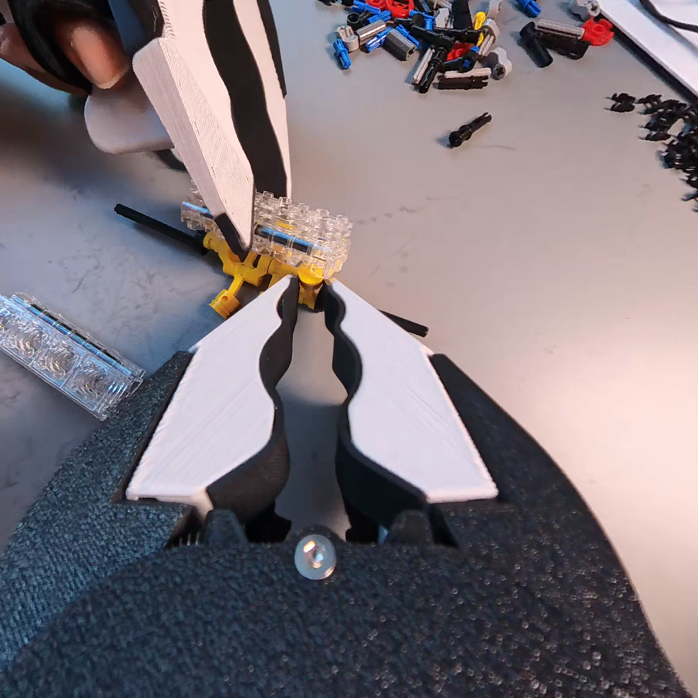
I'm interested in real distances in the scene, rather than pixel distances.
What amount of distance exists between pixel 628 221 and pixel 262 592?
0.688 ft

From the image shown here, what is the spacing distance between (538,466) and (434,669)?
4.1 centimetres

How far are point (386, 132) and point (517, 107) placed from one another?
6.8cm

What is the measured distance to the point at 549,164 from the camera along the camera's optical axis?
0.182m

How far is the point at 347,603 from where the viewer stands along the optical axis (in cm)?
5.0

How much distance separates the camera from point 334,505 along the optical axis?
0.148 metres

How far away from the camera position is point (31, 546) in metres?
0.054

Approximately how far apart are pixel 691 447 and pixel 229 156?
0.671 ft

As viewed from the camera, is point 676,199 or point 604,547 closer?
point 604,547

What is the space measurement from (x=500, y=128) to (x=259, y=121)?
0.400ft

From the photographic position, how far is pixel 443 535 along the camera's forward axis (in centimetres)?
6.5

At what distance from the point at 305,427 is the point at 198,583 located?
0.336 feet

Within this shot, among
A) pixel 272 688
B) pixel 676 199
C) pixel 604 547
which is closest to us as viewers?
pixel 272 688

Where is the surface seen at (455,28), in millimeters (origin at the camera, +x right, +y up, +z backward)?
(56, 173, -189)

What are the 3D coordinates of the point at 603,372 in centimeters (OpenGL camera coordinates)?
(10.3, -0.8, -16.4)

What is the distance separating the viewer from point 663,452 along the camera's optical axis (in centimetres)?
15.9

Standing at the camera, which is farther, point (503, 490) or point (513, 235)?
point (513, 235)

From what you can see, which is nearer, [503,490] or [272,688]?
[272,688]

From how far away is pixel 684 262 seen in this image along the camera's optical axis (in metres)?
0.175

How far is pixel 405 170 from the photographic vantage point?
0.177 meters

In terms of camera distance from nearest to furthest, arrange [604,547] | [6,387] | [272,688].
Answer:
[272,688], [604,547], [6,387]

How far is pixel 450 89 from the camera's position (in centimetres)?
18.7

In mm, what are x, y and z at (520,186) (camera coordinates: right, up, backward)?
(81, 79, -179)
